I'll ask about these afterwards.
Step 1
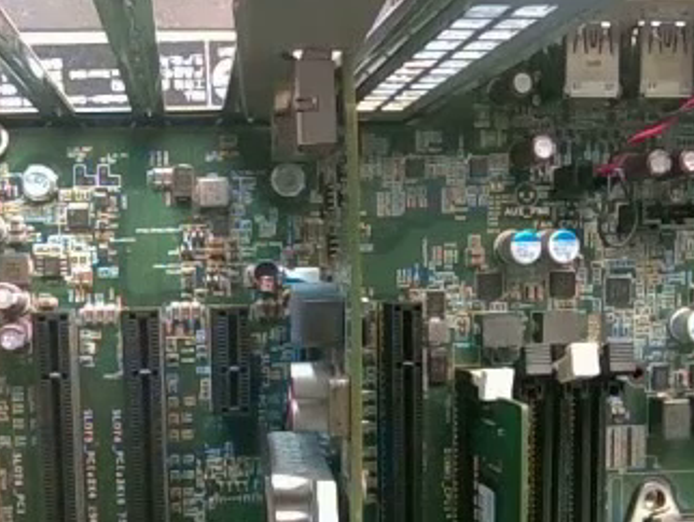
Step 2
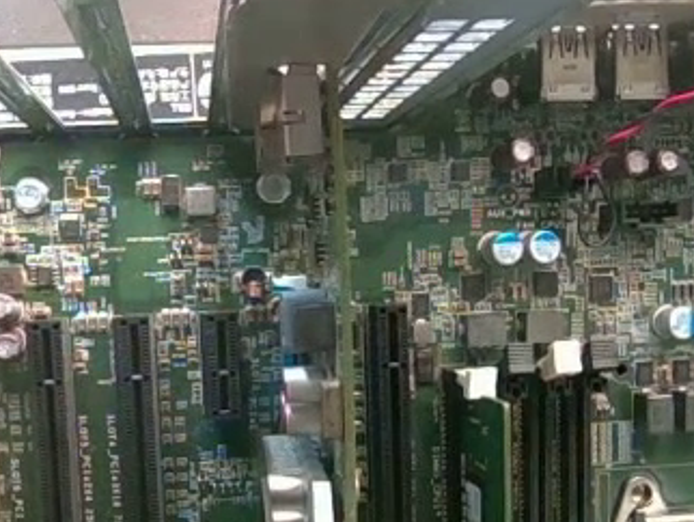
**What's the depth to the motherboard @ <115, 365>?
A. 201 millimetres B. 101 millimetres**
A.

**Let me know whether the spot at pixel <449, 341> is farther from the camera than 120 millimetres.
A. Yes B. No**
A.

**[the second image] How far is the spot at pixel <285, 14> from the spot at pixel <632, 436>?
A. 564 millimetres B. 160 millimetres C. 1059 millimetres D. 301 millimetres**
B.

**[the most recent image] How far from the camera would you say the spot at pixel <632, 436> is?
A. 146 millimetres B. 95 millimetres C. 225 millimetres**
C.

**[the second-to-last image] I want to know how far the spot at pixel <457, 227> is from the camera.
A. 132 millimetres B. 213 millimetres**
B.

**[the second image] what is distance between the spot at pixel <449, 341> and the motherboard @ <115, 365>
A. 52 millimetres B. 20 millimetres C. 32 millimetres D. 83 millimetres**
D.

